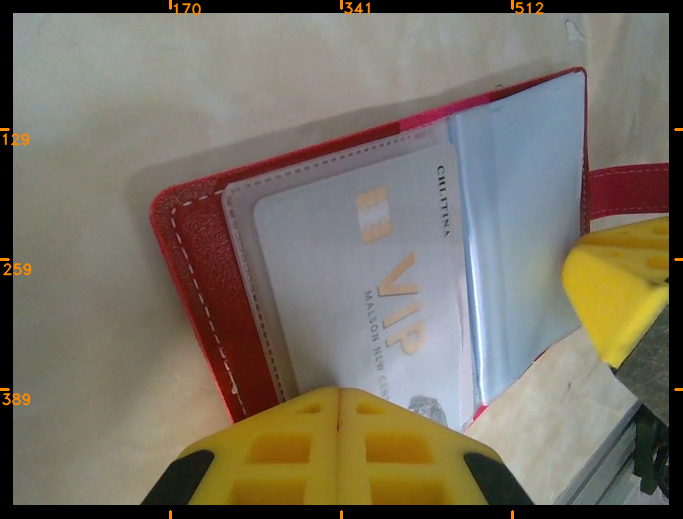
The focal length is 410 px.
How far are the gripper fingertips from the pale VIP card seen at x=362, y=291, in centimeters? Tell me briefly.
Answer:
approx 2.8 cm
